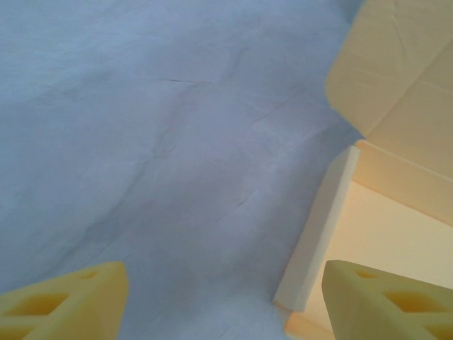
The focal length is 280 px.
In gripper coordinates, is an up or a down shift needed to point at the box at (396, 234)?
Down
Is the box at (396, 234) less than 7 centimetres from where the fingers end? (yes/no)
No
